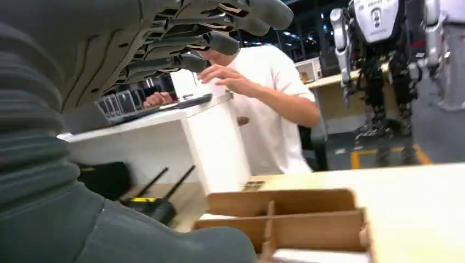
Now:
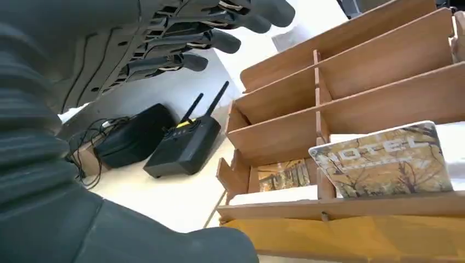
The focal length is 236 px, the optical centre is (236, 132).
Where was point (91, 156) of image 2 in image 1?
hidden
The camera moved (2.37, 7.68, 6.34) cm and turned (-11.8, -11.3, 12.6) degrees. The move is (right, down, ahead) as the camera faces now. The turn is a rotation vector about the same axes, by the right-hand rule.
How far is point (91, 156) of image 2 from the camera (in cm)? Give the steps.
Match in image 1: hidden, so can't triangulate
Depth ≈ 78.9 cm
